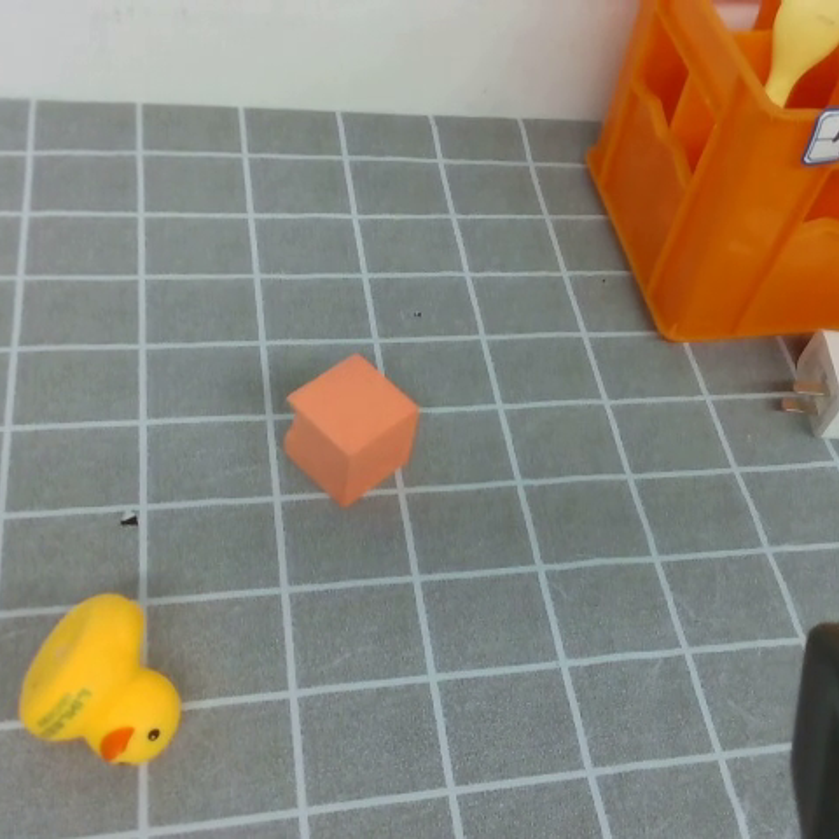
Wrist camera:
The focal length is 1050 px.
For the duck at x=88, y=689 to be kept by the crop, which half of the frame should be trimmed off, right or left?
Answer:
Right
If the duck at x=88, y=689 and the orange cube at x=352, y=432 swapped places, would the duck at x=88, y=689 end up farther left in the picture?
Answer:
No
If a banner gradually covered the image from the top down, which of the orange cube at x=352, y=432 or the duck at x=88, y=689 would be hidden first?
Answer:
The orange cube
